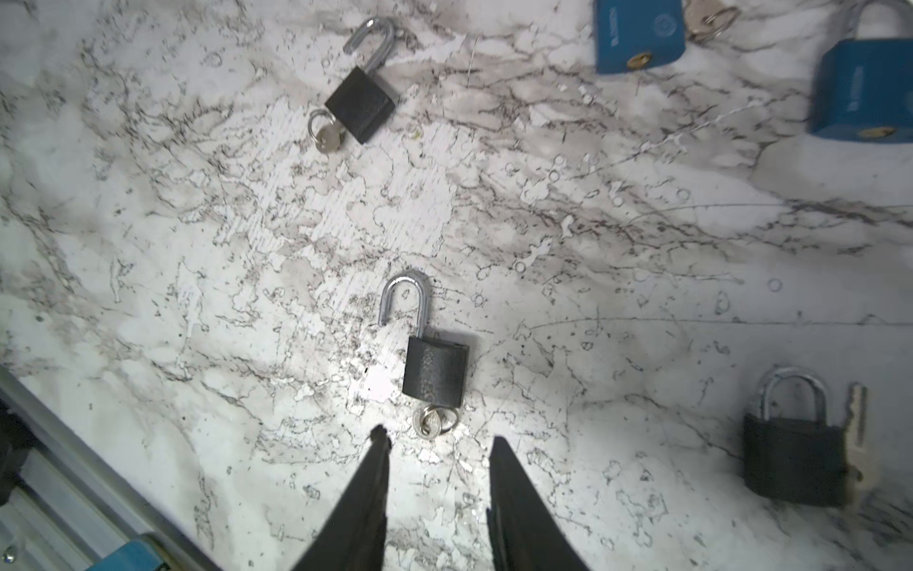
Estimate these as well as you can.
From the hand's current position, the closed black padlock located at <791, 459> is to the right.
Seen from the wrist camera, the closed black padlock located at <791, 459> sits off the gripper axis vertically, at three centimetres down.
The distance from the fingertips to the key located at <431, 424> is seven centimetres.
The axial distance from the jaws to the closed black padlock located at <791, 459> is two centimetres.
